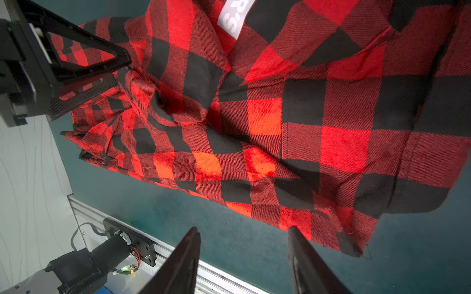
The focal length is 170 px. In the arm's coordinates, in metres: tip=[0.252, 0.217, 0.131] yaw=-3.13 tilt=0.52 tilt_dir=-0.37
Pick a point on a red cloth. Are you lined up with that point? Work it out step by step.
Red cloth: at (306, 123)
Where the gripper would land: (281, 166)
Gap right in the image ≈ 0.022 m
Gap up in the image ≈ 0.048 m
Image right, in the arm's axes = (cos(yaw), sin(yaw)) = (cos(-3.13), sin(-3.13)) = (-1.000, -0.012)
Image up, in the arm's axes = (-sin(yaw), cos(yaw)) = (0.012, -1.000)
Move = gap right · image right + gap up · image up = 0.022 · (-1.000, -0.012) + 0.048 · (0.012, -1.000) = (-0.021, -0.048) m
Goal = tip + move = (0.252, 0.217) + (-0.021, -0.048) = (0.231, 0.169) m
Length of the move = √((-0.021)² + (-0.048)²) = 0.052 m
Lined up (within 0.02 m)? 0.052 ≥ 0.02, so no
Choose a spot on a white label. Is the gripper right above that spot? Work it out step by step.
White label: at (226, 23)
Where the gripper would land: (281, 166)
Gap right in the image ≈ -0.067 m
Gap up in the image ≈ 0.140 m
Image right, in the arm's axes = (cos(yaw), sin(yaw)) = (cos(-3.13), sin(-3.13)) = (-1.000, -0.012)
Image up, in the arm's axes = (-sin(yaw), cos(yaw)) = (0.012, -1.000)
Move = gap right · image right + gap up · image up = -0.067 · (-1.000, -0.012) + 0.140 · (0.012, -1.000) = (0.069, -0.139) m
Goal = tip + move = (0.252, 0.217) + (0.069, -0.139) = (0.321, 0.078) m
Length of the move = √(0.069² + (-0.139)²) = 0.155 m
Lined up (within 0.02 m)? 0.155 ≥ 0.02, so no
